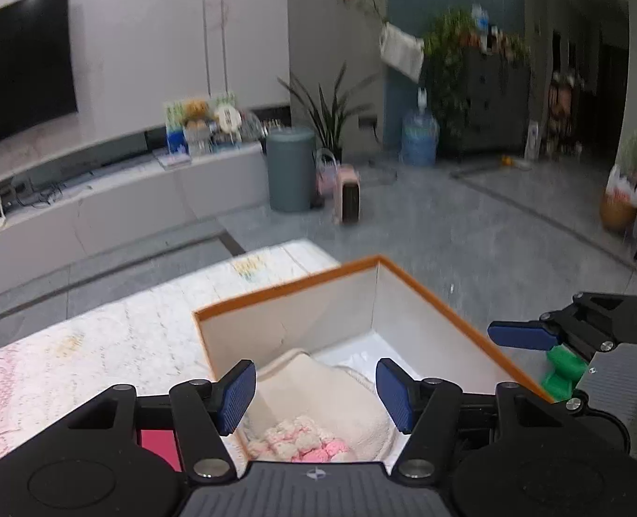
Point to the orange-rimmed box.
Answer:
(432, 293)

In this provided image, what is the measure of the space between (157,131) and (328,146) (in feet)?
3.213

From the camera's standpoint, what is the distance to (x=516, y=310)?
3.533ft

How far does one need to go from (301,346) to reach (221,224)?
137.9 centimetres

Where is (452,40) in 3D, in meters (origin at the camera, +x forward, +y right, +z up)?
(2.114, 0.982, 1.640)

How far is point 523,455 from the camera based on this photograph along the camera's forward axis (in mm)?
57

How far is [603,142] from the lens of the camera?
3.788m

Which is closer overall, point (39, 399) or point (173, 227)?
point (39, 399)

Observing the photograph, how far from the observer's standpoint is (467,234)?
1555 mm

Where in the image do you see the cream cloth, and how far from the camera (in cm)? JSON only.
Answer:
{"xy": [328, 391], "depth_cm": 33.0}

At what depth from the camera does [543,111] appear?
3242 mm

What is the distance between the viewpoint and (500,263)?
1.333 m

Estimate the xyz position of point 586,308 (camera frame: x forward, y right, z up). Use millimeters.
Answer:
(173, 169, -28)

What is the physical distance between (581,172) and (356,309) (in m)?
3.721

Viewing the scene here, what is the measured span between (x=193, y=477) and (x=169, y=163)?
5.811 feet

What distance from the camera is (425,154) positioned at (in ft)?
7.979

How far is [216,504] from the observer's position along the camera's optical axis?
0.164 ft

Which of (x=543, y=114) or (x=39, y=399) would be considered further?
(x=543, y=114)
